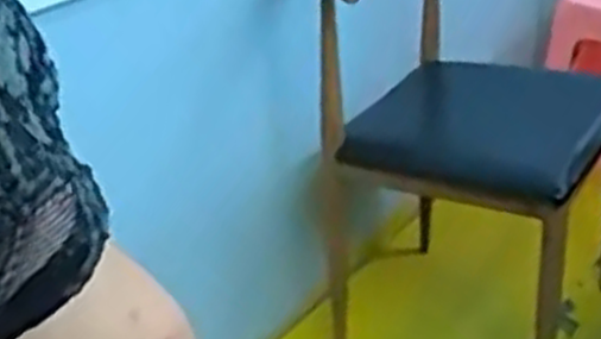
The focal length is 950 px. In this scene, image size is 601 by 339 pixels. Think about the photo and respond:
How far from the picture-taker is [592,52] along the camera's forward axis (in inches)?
85.77

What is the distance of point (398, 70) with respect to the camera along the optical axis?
189.1cm

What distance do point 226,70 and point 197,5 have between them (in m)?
0.113

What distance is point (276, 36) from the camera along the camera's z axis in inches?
60.35

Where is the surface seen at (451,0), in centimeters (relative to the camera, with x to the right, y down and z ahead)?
(43.0, -48.2, 266.9)

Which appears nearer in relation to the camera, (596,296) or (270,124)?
(270,124)

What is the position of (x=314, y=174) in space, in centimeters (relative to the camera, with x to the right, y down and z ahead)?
(2.4, 0.8, 157.5)

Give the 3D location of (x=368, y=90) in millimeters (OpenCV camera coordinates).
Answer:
(141, -161, 1950)

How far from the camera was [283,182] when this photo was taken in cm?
159.9

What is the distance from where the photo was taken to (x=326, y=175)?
1569 mm

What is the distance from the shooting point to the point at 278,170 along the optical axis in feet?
5.242

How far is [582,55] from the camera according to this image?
2236 millimetres

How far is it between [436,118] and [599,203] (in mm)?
370

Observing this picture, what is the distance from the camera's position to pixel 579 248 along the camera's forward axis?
1.872 metres

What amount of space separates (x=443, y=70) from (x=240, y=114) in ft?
1.798

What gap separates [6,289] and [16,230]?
0.015 metres

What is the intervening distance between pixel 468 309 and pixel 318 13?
2.274ft

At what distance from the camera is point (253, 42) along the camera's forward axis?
1.553 meters

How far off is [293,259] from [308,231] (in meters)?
0.058
